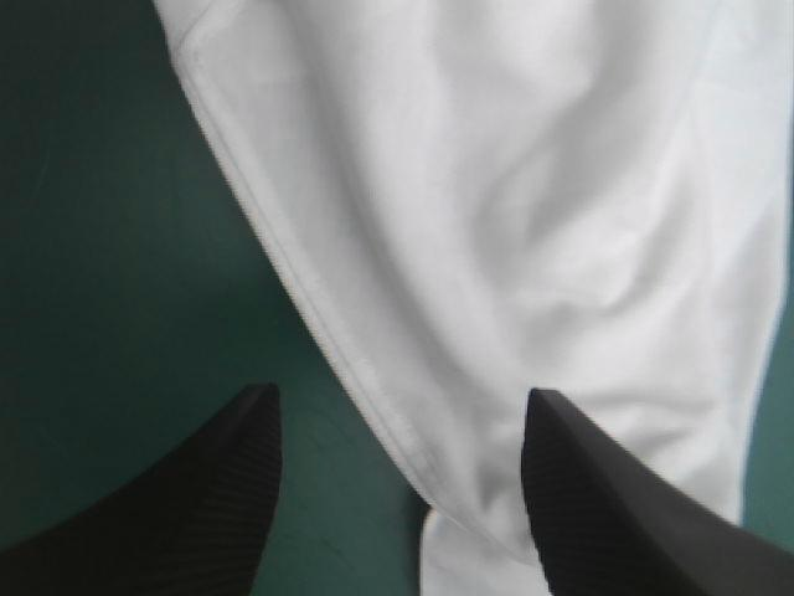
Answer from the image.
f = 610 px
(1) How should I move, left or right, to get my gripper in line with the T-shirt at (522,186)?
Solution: Right.
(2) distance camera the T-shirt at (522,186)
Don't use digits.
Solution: Eighteen centimetres.
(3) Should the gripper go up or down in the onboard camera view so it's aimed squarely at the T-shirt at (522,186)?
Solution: Up.
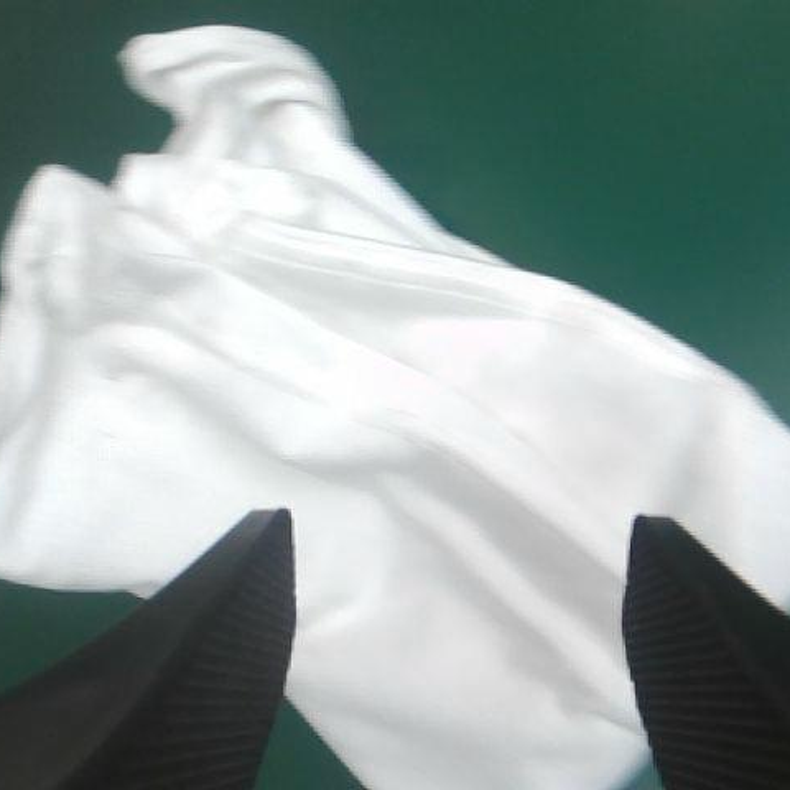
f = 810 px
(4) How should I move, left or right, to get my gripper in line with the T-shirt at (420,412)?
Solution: Left.
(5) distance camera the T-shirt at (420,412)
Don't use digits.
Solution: Twenty-six centimetres.
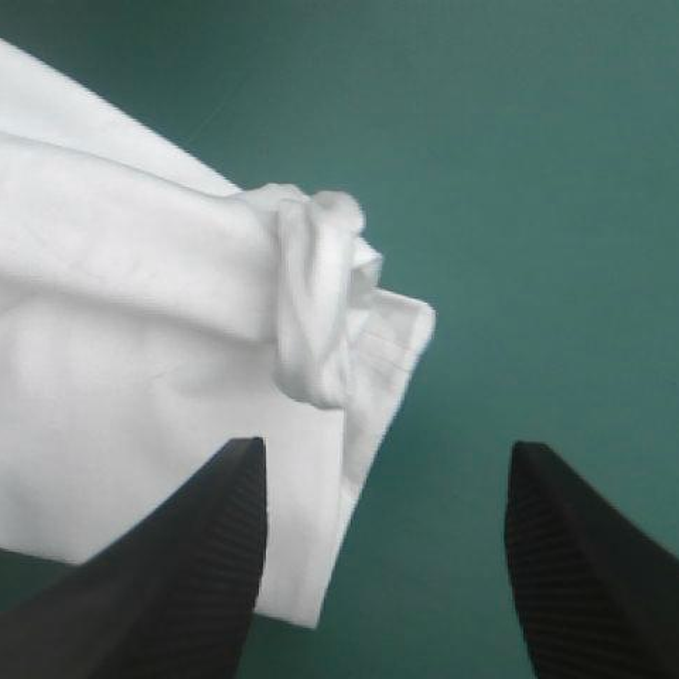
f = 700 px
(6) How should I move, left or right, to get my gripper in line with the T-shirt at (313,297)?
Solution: Left.
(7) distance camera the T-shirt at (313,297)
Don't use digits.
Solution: Sixteen centimetres.
